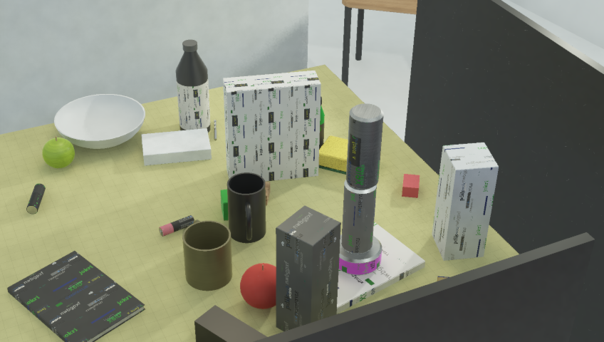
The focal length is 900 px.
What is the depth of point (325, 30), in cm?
433.1
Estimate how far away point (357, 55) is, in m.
4.075
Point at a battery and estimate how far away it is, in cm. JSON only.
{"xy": [35, 199], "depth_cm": 169.0}
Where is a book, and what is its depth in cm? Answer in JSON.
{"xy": [75, 299], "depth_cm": 148.3}
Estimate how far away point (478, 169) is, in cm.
148.6
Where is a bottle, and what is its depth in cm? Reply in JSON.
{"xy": [192, 89], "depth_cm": 184.3}
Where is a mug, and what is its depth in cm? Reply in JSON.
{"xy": [246, 207], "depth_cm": 155.8}
